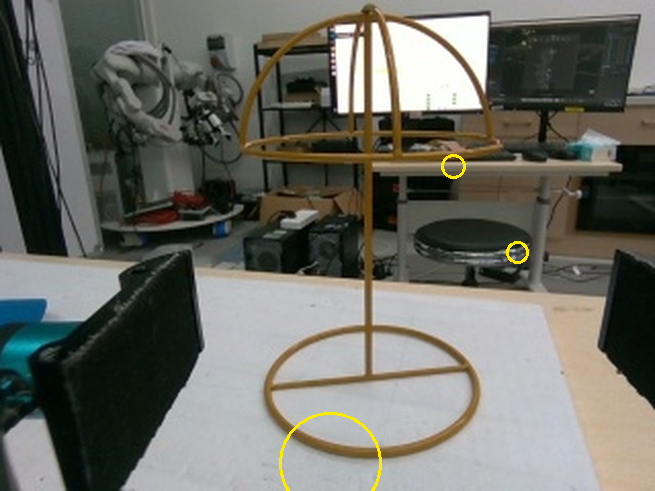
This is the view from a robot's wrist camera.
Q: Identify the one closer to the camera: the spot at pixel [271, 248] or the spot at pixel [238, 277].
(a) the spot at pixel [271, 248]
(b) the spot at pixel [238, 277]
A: b
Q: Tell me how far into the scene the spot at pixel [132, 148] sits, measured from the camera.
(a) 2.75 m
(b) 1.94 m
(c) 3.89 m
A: a
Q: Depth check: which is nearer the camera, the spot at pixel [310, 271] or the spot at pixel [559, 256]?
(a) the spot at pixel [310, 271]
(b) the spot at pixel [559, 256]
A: a
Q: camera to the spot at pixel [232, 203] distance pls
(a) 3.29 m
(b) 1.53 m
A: a
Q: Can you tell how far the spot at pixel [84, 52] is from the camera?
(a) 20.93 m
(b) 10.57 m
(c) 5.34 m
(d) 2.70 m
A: d
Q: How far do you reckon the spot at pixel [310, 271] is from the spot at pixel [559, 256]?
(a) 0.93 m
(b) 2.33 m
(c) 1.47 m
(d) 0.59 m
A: c
